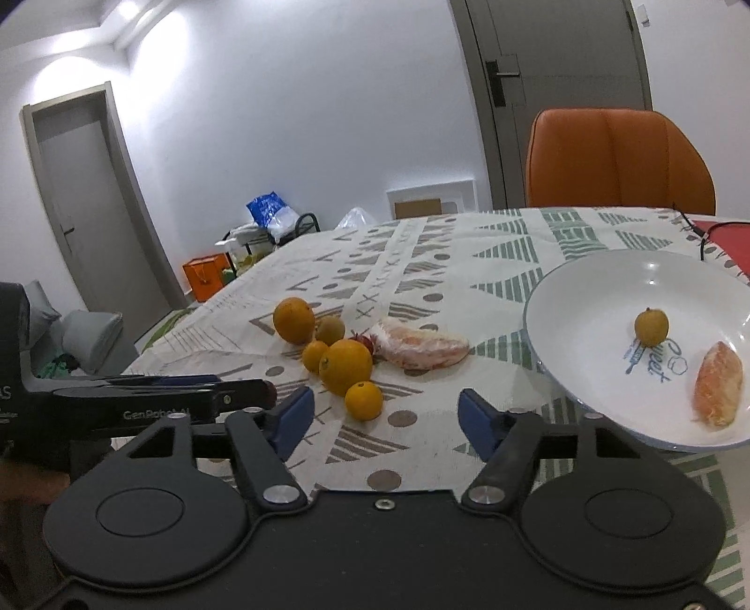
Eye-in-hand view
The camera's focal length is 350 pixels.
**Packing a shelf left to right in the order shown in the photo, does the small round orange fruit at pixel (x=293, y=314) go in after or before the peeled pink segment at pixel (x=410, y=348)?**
before

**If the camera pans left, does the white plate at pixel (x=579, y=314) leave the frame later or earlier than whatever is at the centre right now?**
earlier

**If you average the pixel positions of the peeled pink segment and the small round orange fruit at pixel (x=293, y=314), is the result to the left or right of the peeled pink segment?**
left

